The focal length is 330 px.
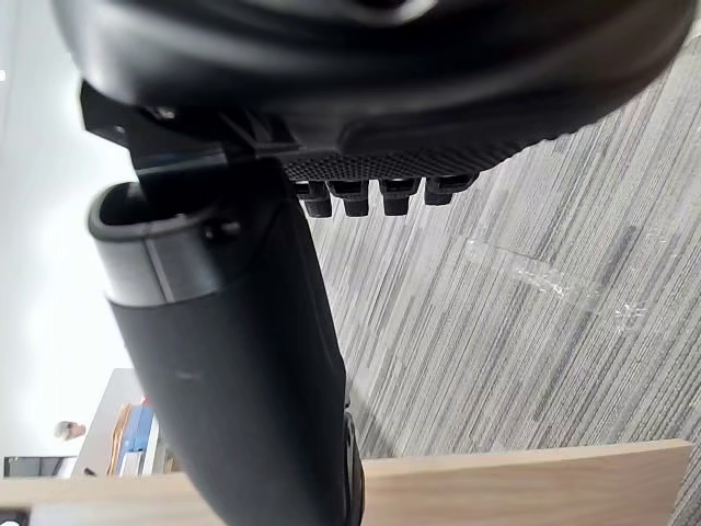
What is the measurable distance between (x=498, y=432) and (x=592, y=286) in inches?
14.44

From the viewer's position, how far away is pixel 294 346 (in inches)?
2.26

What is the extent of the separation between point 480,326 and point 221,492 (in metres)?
0.84

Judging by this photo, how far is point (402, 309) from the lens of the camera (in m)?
1.12

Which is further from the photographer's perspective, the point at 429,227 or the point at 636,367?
the point at 429,227

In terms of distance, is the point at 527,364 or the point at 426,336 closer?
the point at 527,364

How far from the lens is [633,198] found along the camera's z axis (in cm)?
59.3

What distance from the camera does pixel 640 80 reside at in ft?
0.16

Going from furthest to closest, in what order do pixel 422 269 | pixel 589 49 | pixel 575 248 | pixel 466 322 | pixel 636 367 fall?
1. pixel 422 269
2. pixel 466 322
3. pixel 575 248
4. pixel 636 367
5. pixel 589 49

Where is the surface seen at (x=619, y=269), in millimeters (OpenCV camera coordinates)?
(469, 2, 593)

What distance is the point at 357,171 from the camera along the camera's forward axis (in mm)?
80

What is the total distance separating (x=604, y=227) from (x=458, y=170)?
2.309 ft

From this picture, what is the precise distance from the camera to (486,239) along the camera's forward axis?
34.13 inches

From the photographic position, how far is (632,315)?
0.56 meters

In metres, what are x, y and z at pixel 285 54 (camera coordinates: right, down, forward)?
(-0.009, -0.027, 0.042)

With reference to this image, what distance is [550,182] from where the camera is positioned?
743 mm

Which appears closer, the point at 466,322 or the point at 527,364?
the point at 527,364

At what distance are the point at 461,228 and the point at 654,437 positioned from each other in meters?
0.61

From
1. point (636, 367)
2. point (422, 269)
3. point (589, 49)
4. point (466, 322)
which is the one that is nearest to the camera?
point (589, 49)

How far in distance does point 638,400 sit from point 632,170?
0.40m

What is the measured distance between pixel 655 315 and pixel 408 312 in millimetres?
645

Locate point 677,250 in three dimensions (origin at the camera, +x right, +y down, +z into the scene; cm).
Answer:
(51.1, -2.8, 52.5)

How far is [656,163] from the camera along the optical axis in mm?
571
